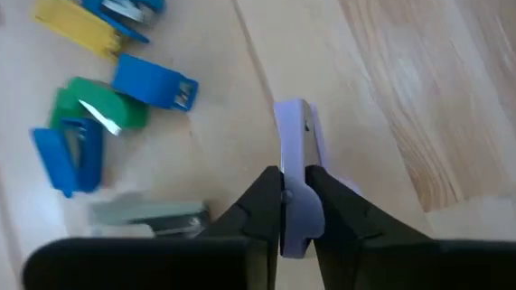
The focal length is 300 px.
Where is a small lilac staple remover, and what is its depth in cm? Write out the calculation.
Location: (293, 160)
Endpoints: (296, 99), (304, 255)
Span in pixels = sqrt((304 - 296)^2 + (255 - 99)^2) = 156 px
True span: about 5.1 cm
Distance = focal length * true span / span in pixels = 300 * 5.1 / 156 = 9.8 cm
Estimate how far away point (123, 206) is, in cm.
13.2
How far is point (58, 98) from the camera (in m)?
0.146
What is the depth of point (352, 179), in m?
0.132
